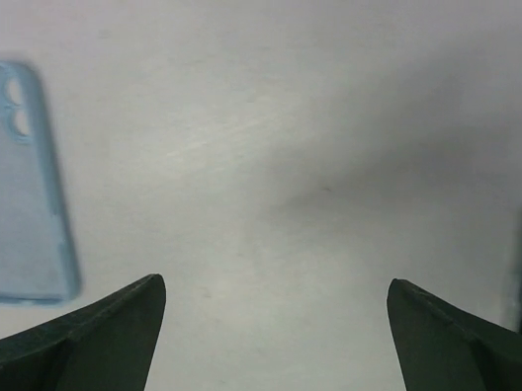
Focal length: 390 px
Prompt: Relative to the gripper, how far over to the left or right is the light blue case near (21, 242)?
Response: left 171 millimeters

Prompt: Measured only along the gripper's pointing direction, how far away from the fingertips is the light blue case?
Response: 79 millimeters

